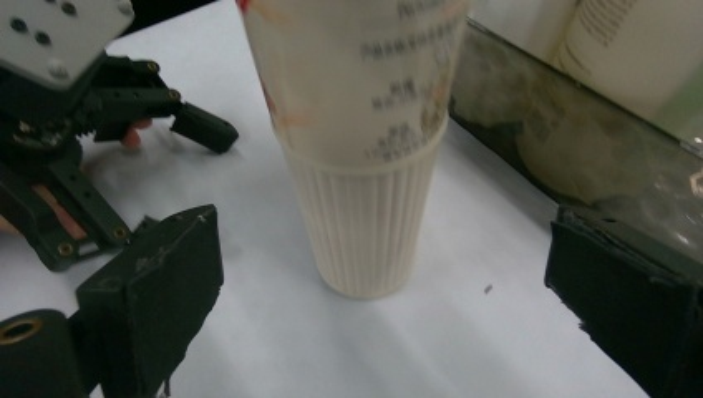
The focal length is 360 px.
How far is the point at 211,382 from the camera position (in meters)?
0.18

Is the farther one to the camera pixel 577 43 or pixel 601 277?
pixel 577 43

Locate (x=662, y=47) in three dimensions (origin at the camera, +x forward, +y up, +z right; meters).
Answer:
(0.141, 0.059, 0.122)

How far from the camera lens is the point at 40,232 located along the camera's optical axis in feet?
0.51

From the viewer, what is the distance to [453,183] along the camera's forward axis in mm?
234

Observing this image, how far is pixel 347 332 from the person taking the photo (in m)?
0.19

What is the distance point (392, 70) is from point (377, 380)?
0.15m

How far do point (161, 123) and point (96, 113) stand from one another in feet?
0.29

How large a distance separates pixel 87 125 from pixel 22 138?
35mm

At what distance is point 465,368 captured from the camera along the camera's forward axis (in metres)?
0.17

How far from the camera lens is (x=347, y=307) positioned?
19.4 cm

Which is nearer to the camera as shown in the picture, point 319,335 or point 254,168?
point 319,335

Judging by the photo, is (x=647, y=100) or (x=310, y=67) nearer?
(x=310, y=67)

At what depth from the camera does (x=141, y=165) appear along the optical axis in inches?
10.17

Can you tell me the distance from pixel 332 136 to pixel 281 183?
0.468 feet

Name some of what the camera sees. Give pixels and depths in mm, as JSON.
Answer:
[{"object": "cream pump bottle", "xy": [629, 47], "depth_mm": 148}]

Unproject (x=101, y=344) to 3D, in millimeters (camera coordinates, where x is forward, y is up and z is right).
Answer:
(57, -23, -40)

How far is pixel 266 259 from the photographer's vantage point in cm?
21.3
